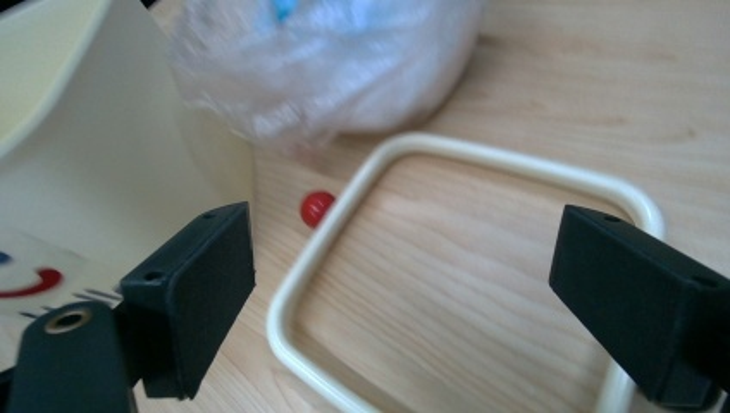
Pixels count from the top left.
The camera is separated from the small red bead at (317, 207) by 23 centimeters.
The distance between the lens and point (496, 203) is 22 centimeters.
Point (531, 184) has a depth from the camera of 22 centimeters.
